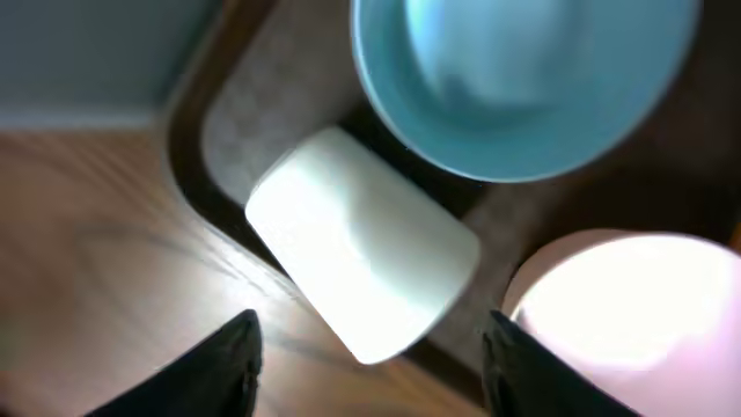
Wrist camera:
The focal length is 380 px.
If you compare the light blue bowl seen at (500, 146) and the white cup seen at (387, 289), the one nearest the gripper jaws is the white cup.
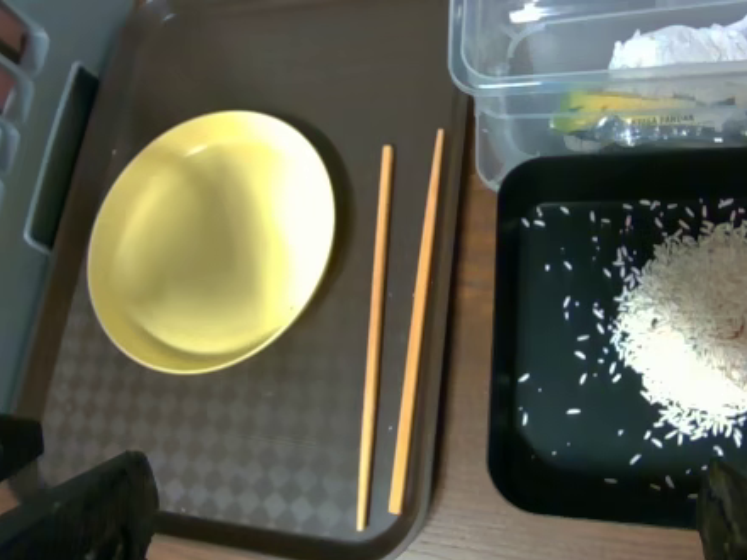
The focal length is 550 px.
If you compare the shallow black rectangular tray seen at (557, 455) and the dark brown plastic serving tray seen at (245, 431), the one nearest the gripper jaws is the shallow black rectangular tray.
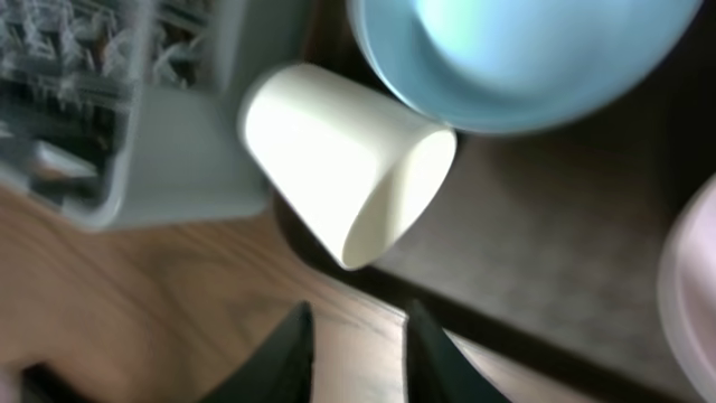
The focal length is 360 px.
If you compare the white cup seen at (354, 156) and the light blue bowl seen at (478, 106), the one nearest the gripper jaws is the white cup.
